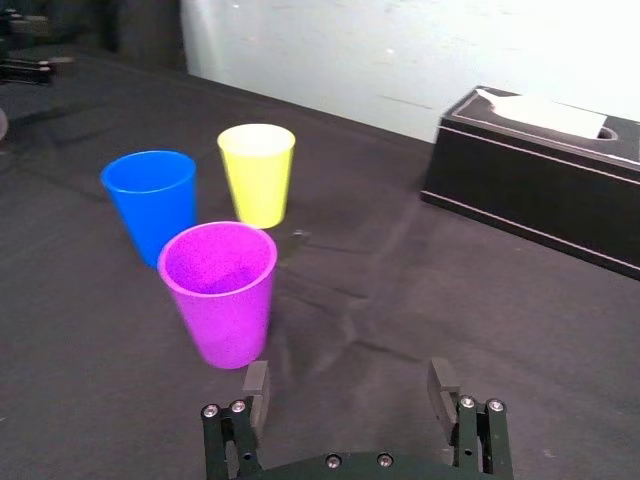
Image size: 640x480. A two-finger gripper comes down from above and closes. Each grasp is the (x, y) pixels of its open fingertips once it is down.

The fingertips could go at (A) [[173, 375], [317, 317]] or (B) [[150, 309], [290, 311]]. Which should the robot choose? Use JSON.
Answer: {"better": "B", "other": "slips"}

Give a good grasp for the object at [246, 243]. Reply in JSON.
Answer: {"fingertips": [[150, 304], [294, 279]]}

